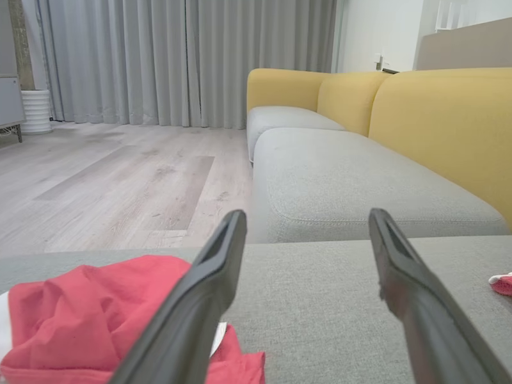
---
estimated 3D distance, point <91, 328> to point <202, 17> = 3.59 meters
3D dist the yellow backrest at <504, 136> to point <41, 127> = 3.22 meters
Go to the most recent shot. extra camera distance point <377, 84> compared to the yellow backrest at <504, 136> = 0.86 meters
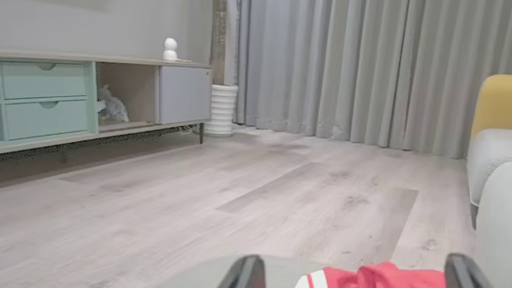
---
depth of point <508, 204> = 0.96 meters
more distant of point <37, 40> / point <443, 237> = point <37, 40>
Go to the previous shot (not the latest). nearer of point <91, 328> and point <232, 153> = point <91, 328>
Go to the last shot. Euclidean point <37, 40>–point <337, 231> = 1.66 meters
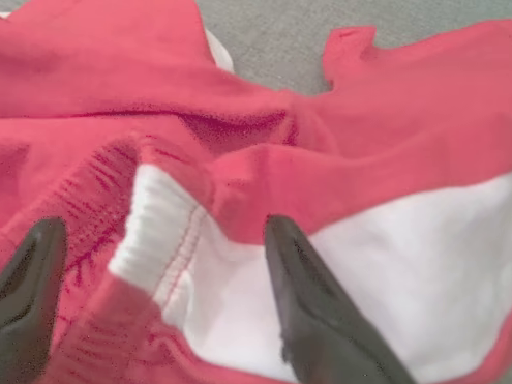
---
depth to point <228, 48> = 0.24 meters
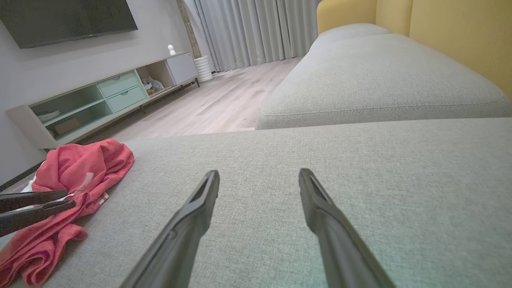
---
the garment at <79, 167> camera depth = 0.27 meters
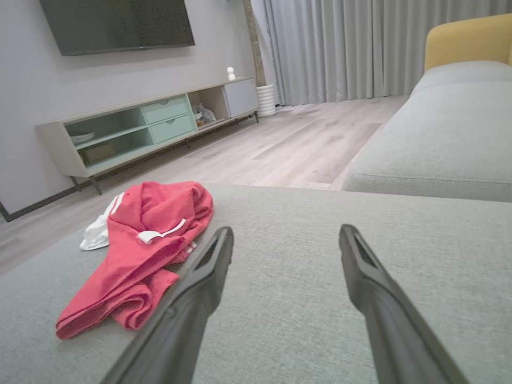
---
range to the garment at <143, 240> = 0.32 meters
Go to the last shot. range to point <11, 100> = 1.71 meters
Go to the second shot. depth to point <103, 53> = 2.78 meters
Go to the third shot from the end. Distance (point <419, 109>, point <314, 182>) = 0.06 meters
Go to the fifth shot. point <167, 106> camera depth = 2.20 meters
